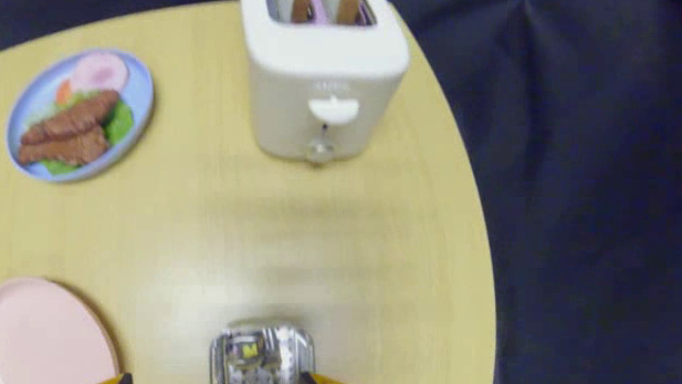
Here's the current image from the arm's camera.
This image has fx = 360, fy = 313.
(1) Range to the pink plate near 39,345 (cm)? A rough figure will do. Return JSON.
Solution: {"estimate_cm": 23}
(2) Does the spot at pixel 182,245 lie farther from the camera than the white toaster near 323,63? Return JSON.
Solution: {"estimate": true}
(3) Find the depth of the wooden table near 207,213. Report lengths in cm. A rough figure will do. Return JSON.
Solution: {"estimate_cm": 33}
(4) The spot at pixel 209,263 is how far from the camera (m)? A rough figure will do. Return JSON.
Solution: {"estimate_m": 0.32}
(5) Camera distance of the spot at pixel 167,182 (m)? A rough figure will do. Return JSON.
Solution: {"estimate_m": 0.34}
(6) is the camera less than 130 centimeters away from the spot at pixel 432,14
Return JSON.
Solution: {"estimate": true}
